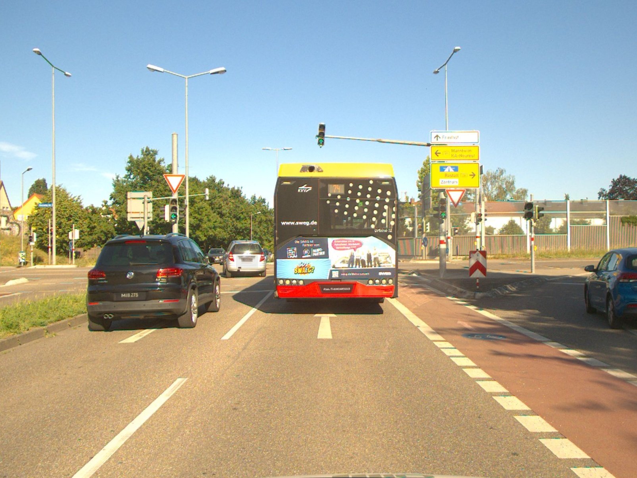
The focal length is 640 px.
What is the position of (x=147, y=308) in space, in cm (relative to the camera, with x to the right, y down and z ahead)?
(-283, 110, 1081)

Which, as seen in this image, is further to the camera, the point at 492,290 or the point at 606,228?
the point at 606,228

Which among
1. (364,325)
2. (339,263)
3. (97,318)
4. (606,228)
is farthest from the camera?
(606,228)

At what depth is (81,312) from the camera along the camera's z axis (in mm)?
13327

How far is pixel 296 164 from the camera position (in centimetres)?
1288

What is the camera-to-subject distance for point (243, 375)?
24.3 ft

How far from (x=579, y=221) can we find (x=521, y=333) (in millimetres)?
53750

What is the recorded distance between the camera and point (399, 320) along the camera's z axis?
494 inches

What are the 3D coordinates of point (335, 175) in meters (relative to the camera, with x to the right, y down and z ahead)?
(0.33, -1.20, 12.73)

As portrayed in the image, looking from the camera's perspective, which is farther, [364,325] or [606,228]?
[606,228]

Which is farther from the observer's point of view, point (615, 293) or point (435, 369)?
point (615, 293)

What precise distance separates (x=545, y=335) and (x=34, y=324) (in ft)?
28.7

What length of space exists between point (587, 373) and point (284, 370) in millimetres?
3605

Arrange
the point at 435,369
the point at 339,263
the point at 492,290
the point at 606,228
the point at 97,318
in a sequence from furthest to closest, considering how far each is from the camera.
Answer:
the point at 606,228 → the point at 492,290 → the point at 339,263 → the point at 97,318 → the point at 435,369

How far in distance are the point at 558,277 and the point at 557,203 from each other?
3788cm

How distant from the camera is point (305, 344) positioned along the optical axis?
9.62 metres

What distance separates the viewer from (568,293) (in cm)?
1865

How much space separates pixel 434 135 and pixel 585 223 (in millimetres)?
39800

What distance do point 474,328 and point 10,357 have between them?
745 cm

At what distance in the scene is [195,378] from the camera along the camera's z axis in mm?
7304

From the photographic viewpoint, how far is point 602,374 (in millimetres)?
7484

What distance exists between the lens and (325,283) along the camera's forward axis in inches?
503

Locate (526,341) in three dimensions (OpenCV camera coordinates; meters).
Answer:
(3.26, 1.53, 9.94)
